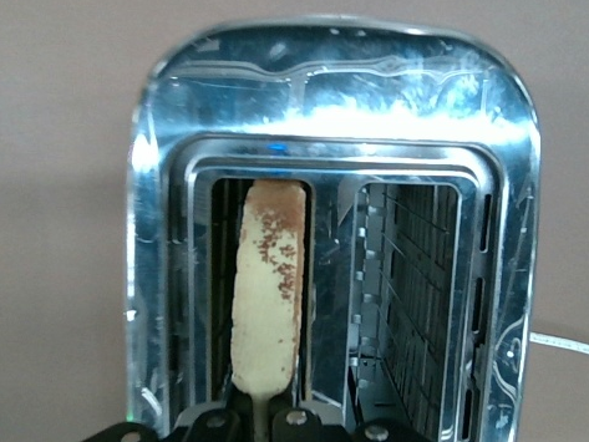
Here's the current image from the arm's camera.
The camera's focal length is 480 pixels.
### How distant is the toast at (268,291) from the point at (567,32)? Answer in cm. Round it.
32 centimeters

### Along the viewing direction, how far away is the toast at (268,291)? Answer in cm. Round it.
13 centimeters

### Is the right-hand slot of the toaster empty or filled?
The right-hand slot is empty.

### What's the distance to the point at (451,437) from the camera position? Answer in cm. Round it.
19 centimeters

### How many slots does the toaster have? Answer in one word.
Two

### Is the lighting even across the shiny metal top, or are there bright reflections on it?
There are bright, glaring reflections on the shiny metal.

